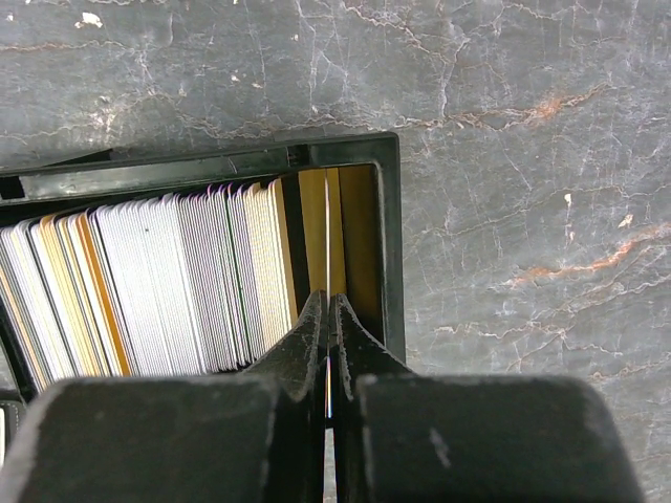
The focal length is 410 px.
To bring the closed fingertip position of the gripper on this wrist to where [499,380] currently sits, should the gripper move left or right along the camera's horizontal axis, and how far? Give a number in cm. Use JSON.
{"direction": "right", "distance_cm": 1.6}

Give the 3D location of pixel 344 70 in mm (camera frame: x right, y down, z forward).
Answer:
(5, -91, 204)

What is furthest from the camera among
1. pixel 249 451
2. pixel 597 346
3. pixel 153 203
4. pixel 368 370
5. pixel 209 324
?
pixel 597 346

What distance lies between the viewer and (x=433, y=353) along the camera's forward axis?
0.886 feet

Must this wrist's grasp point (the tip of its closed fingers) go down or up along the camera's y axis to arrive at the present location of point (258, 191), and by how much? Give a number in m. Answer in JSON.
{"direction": "up", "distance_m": 0.043}

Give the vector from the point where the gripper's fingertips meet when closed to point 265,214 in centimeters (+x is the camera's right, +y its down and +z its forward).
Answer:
(-2.7, -3.4, 2.6)

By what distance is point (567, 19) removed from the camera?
0.21 metres

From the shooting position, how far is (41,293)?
0.17 meters

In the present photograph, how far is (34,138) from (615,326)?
0.37m

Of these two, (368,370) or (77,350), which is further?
(77,350)

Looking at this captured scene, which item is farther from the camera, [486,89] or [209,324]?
[486,89]

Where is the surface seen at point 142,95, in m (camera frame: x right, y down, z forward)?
(-0.091, -0.074, 0.193)

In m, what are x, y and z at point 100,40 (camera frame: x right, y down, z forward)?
(-0.105, -0.096, 0.183)

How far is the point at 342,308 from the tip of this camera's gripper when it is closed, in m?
0.03

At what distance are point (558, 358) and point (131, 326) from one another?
276 mm

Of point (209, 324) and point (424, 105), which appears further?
point (424, 105)

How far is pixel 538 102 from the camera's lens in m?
0.23

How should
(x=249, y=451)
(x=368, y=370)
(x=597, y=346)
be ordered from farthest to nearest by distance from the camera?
(x=597, y=346) > (x=368, y=370) > (x=249, y=451)

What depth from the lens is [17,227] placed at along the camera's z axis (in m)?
0.16

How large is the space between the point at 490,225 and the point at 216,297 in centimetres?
16.3

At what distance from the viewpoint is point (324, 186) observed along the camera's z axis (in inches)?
6.69

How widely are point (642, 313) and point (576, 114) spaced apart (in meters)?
0.16

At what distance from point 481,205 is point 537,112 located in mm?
59

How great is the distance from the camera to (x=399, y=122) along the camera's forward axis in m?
0.22

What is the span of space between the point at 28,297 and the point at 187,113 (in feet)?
0.35

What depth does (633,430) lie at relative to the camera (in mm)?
330

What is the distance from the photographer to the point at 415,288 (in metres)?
0.25
